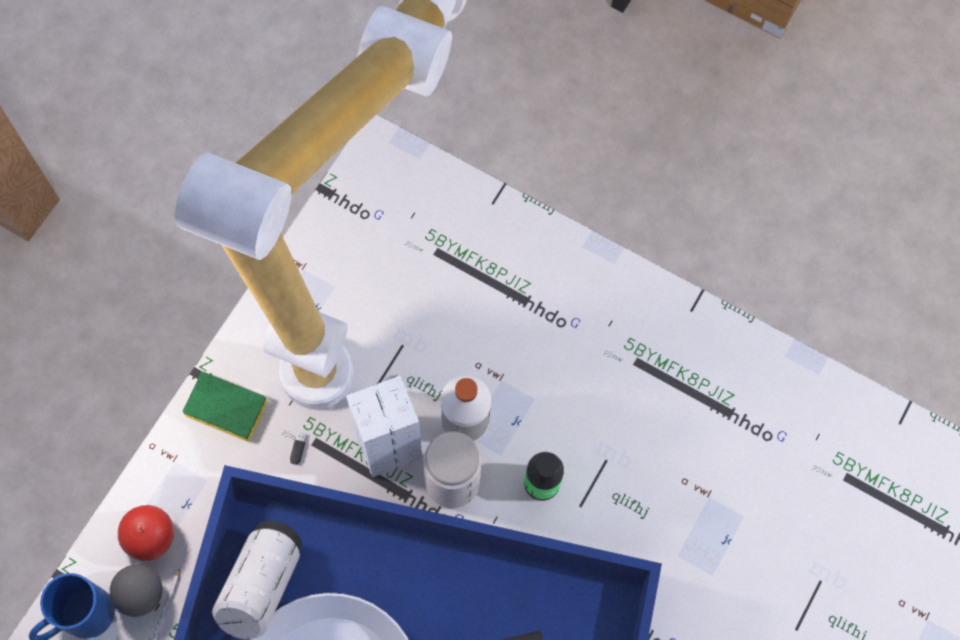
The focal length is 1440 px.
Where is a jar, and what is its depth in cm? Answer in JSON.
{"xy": [258, 580], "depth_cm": 185.6}
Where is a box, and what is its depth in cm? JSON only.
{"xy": [386, 425], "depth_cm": 183.9}
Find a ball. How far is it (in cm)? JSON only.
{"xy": [135, 590], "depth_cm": 189.4}
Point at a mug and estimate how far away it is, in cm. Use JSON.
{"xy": [73, 607], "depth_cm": 194.9}
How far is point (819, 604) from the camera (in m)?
1.970
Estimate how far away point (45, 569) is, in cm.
289.5
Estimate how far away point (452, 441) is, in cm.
188.5
